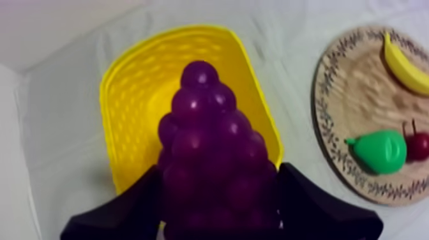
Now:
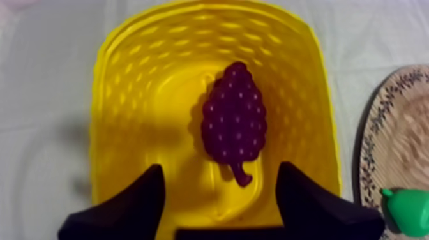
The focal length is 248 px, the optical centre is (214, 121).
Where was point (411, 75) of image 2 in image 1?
[351, 38]
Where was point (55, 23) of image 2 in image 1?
[60, 76]
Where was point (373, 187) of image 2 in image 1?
[337, 139]
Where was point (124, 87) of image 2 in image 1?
[123, 109]
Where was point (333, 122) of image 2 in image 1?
[260, 91]
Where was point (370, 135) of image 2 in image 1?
[321, 97]
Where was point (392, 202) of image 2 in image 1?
[356, 146]
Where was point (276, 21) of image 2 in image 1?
[211, 35]
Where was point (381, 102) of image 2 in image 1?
[326, 68]
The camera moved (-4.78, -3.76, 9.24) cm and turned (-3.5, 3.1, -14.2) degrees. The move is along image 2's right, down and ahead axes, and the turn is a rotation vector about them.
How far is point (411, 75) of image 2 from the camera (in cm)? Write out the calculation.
In image 1: (351, 38)
Lens distortion: too large to triangulate
Depth by eye ~ 29.0 cm
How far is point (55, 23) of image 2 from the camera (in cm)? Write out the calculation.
In image 1: (60, 76)
Lens distortion: too large to triangulate
Depth by eye ~ 32.4 cm
